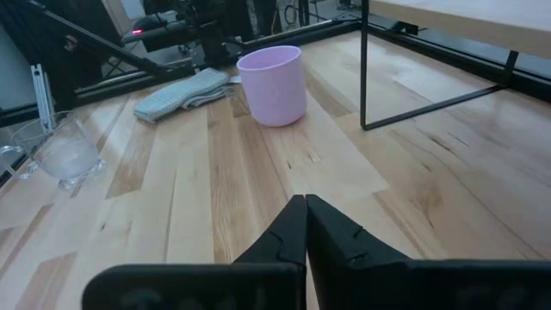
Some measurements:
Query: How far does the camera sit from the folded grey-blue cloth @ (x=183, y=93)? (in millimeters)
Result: 512 millimeters
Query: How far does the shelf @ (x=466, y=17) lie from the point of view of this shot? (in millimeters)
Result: 147 millimeters
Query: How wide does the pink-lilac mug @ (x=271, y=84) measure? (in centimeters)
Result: 7.7 centimeters
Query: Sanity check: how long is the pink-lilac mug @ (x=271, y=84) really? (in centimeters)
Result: 11.5 centimeters
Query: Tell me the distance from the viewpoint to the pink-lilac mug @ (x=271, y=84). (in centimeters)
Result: 34.3 centimeters
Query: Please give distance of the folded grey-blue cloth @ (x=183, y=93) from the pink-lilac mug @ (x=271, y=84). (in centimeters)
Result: 23.7 centimeters
